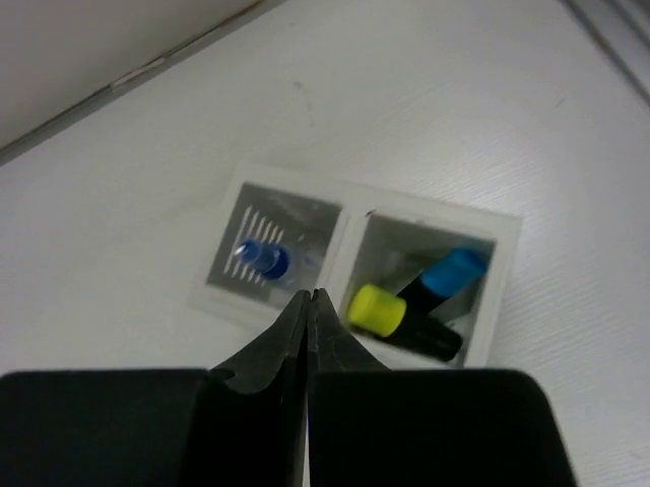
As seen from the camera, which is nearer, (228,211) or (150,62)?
(228,211)

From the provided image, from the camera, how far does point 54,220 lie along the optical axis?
49.1 centimetres

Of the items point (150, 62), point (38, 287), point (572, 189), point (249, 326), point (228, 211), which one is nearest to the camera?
point (249, 326)

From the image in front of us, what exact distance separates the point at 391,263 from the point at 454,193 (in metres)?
0.09

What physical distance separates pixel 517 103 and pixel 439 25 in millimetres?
118

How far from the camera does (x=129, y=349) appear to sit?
417 mm

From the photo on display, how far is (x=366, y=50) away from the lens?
418 mm

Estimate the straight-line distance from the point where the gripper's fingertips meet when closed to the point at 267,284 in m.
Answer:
0.15

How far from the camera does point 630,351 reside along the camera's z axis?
29.5 centimetres

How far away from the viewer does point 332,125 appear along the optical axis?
40.8 cm

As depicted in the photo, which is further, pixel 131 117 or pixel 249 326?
pixel 131 117

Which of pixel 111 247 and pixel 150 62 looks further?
pixel 150 62

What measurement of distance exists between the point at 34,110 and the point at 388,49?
46.3 cm

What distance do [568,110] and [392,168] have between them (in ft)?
0.52

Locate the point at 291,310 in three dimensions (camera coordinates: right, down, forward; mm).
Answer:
(-10, 19, 119)

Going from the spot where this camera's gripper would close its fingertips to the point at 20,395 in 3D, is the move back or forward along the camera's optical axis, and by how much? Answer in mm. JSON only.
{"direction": "back", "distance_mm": 117}

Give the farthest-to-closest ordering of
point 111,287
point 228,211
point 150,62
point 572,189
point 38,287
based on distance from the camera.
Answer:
point 150,62 > point 38,287 > point 111,287 > point 572,189 > point 228,211

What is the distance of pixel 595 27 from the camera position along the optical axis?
357 millimetres

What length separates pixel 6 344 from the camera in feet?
1.53

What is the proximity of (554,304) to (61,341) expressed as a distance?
49.8 cm

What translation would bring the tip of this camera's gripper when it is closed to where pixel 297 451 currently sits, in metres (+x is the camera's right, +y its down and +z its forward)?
(0.001, 0.011, -0.090)

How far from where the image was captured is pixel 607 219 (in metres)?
0.32

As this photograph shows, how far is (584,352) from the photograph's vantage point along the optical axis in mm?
303

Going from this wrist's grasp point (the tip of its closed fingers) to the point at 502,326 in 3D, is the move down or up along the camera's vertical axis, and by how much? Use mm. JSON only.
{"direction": "down", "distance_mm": 45}

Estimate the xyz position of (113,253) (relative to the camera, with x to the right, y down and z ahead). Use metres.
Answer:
(-0.242, 0.008, 0.452)

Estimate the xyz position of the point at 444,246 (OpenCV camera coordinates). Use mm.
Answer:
(75, 0, 256)

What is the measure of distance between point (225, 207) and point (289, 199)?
43 millimetres
